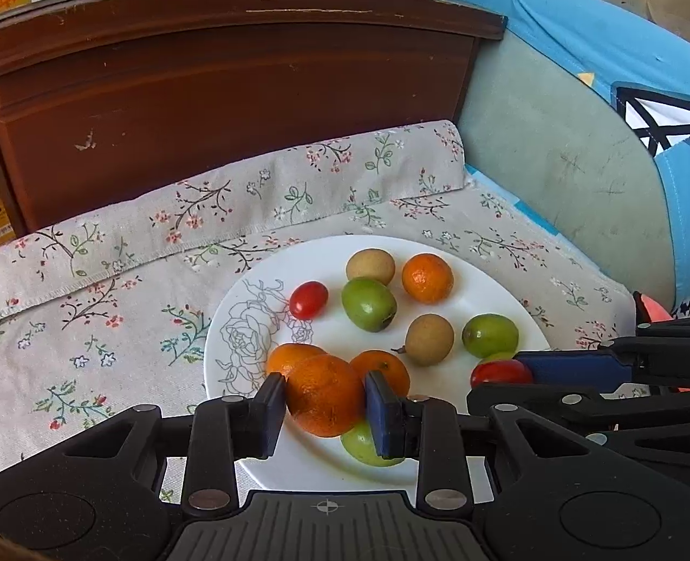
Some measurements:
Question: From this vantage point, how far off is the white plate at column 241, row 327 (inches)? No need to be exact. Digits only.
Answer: 8

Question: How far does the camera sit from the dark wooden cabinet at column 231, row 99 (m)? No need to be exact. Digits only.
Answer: 0.26

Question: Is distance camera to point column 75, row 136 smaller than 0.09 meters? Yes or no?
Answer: no

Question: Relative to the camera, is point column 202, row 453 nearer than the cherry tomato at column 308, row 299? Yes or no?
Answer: yes

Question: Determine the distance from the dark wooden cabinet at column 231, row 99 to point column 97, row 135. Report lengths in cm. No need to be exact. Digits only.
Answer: 10

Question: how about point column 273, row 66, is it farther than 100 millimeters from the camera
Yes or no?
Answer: yes

